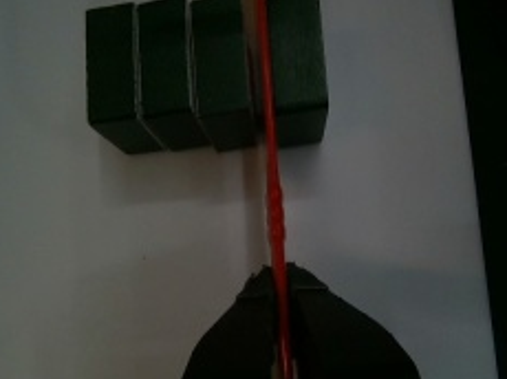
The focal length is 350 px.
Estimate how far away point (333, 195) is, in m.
0.16
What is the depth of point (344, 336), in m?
0.09
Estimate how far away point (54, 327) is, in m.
0.17
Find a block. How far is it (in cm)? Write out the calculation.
Position in the image: (225, 111)
Endpoints: (198, 74), (248, 69)
Span in the image = sqrt((248 - 198)^2 + (74 - 69)^2) = 50 px
Real span: about 1.9 cm
Depth = focal length * real span / span in the image = 350 * 1.9 / 50 = 13.3 cm
